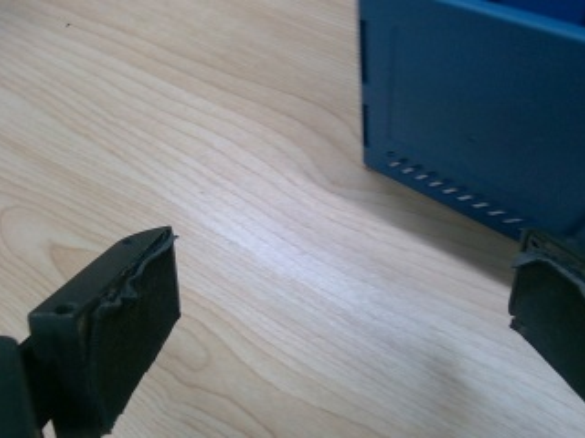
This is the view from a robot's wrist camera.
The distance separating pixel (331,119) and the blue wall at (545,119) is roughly 112 millimeters.
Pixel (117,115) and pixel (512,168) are 206 millimeters apart.
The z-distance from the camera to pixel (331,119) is 202 millimeters.
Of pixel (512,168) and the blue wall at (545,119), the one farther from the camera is pixel (512,168).
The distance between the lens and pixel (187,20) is 263 millimeters.
